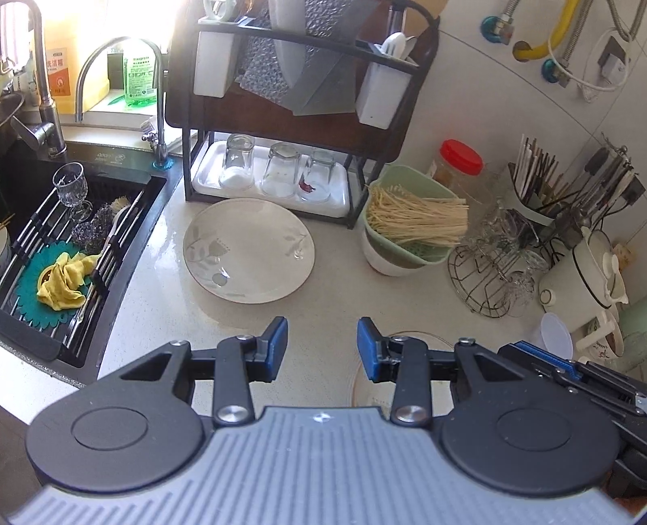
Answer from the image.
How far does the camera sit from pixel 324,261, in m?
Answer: Roughly 0.469 metres from the viewpoint.
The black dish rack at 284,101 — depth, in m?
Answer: Its depth is about 0.366 metres.
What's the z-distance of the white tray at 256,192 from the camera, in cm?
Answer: It's roughly 50.5 centimetres from the lens.
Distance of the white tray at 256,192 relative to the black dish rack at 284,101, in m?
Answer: Somewhere around 0.181 metres.
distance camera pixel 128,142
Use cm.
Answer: Looks like 51.4 centimetres.
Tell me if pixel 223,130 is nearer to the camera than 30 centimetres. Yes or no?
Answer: no
